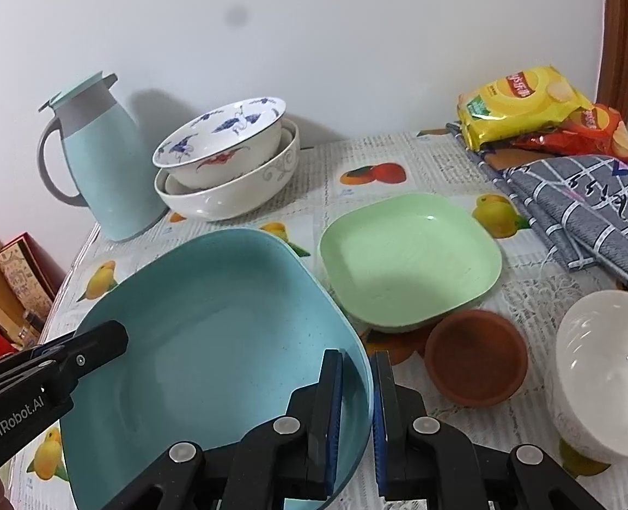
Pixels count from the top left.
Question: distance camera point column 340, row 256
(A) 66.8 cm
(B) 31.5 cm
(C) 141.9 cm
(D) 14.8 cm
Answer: B

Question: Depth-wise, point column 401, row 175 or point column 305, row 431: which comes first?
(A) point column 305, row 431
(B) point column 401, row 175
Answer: A

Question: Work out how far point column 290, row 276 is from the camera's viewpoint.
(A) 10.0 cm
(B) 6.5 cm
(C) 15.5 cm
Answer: C

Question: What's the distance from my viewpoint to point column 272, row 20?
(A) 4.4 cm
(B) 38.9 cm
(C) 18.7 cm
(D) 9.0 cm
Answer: B

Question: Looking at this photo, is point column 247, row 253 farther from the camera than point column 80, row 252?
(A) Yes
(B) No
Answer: B

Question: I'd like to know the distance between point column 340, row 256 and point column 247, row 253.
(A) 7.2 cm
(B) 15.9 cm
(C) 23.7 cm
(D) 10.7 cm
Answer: B

